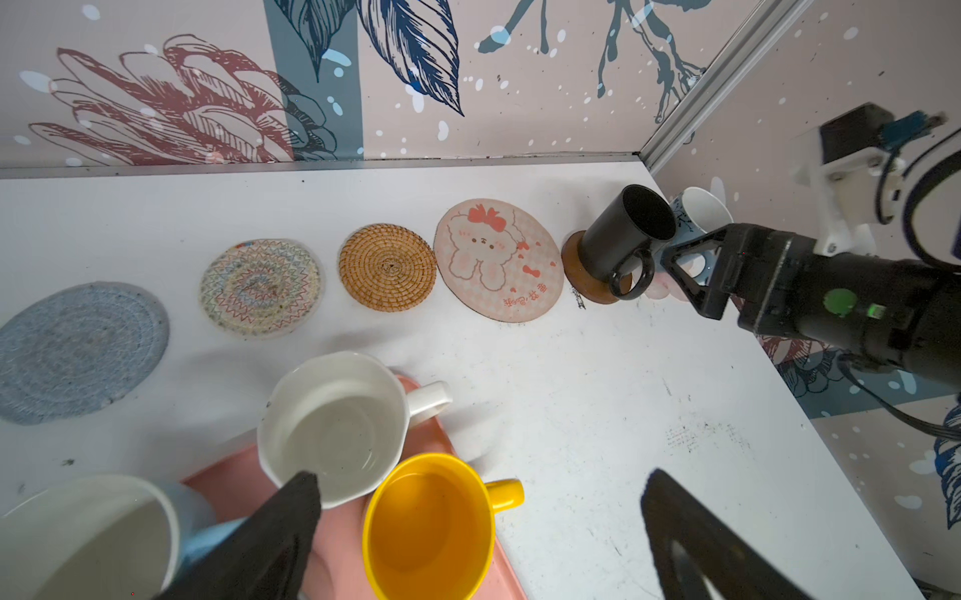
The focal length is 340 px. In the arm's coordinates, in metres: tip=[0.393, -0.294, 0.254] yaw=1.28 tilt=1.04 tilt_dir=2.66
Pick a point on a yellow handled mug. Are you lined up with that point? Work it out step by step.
Yellow handled mug: pixel (426, 524)
Going straight down, the gripper lands at: (393, 504)
Offset right in the image ≈ 0.029 m
Offset up in the image ≈ -0.013 m
Image right, in the arm's axes = (cos(yaw), sin(yaw)) = (cos(1.28), sin(1.28)) = (0.287, 0.958)
Image up, in the arm's axes = (-sin(yaw), cos(yaw)) = (-0.958, 0.287)
Move = offset right × image right + offset up × image up = 0.029 × (0.287, 0.958) + (-0.013) × (-0.958, 0.287) = (0.021, 0.024) m
Target = tip + move = (0.393, -0.294) + (0.021, 0.024) = (0.414, -0.270) m
Distance to move = √(0.021² + 0.024²) = 0.032 m
Lined up (within 0.02 m)? 0.032 ≥ 0.02, so no
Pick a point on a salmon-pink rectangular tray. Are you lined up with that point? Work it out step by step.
Salmon-pink rectangular tray: pixel (229, 483)
Going straight down, the gripper lands at: (393, 504)
Offset right in the image ≈ -0.125 m
Offset up in the image ≈ 0.015 m
Image right, in the arm's axes = (cos(yaw), sin(yaw)) = (cos(1.28), sin(1.28)) = (0.287, 0.958)
Image up, in the arm's axes = (-sin(yaw), cos(yaw)) = (-0.958, 0.287)
Move = offset right × image right + offset up × image up = -0.125 × (0.287, 0.958) + 0.015 × (-0.958, 0.287) = (-0.050, -0.115) m
Target = tip + move = (0.393, -0.294) + (-0.050, -0.115) = (0.343, -0.409) m
Distance to move = √((-0.050)² + (-0.115)²) = 0.125 m
Lined up (within 0.02 m)? 0.125 ≥ 0.02, so no
